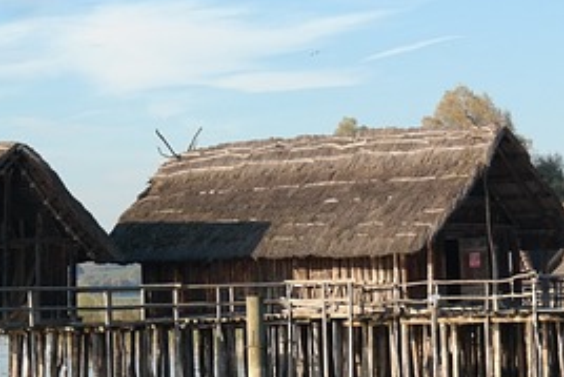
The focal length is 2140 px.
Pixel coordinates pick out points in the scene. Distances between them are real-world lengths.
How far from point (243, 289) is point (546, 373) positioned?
817 centimetres

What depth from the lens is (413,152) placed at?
49.7m

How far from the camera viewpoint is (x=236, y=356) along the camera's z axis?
46991mm

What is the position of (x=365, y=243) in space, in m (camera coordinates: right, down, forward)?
(1.83, 1.20, 47.16)

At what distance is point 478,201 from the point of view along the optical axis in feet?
164

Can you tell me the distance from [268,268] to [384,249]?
13.3ft

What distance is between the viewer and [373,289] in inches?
1801

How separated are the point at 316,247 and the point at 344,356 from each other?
3.13 m

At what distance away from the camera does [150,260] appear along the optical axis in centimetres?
5116

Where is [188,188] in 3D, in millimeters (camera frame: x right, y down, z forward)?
(-2367, 1, 54230)

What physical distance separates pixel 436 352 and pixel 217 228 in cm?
814

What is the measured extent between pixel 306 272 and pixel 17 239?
662 cm

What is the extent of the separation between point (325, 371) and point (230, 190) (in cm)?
832

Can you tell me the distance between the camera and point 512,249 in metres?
51.5

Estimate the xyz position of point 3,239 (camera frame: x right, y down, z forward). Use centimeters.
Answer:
(-618, 112, 4756)

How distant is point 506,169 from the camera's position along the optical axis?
49.9 meters

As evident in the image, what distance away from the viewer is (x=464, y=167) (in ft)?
158

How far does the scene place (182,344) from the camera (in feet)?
151
